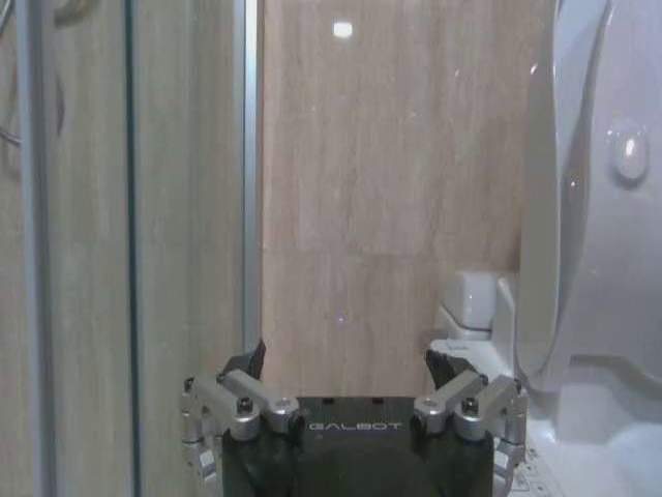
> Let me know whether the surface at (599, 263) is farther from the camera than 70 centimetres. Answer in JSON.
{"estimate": false}
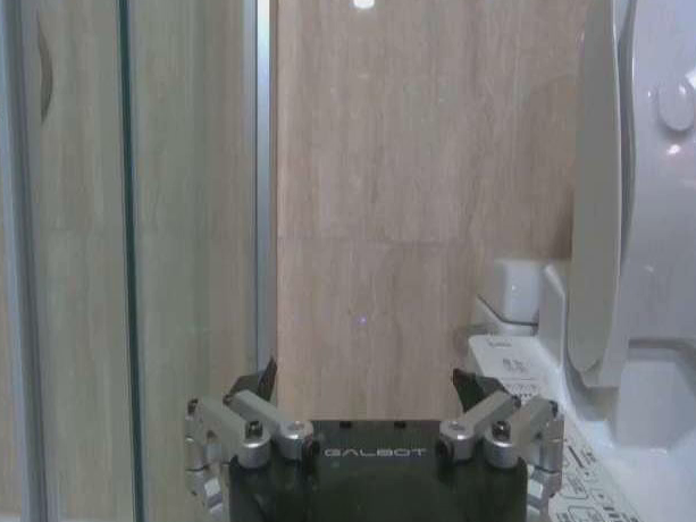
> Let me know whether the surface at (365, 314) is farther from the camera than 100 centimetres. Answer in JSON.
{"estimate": false}
